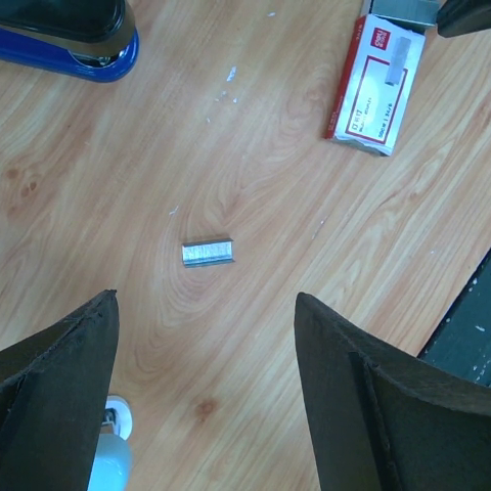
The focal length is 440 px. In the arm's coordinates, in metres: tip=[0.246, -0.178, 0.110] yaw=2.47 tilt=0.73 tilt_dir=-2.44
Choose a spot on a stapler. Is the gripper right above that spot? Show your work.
Stapler: pixel (67, 36)
Going straight down, the gripper lands at: (172, 247)
Gap right in the image ≈ -0.046 m
Gap up in the image ≈ 0.092 m
Image right, in the arm's axes = (cos(yaw), sin(yaw)) = (cos(2.47), sin(2.47)) = (-0.783, 0.622)
Image up, in the arm's axes = (-sin(yaw), cos(yaw)) = (-0.622, -0.783)
Move = gap right × image right + gap up × image up = -0.046 × (-0.783, 0.622) + 0.092 × (-0.622, -0.783) = (-0.021, -0.101) m
New position = tip + move = (0.246, -0.178) + (-0.021, -0.101) = (0.225, -0.279) m
Length of the move = √((-0.021)² + (-0.101)²) = 0.103 m
Lined up (within 0.02 m)? 0.103 ≥ 0.02, so no
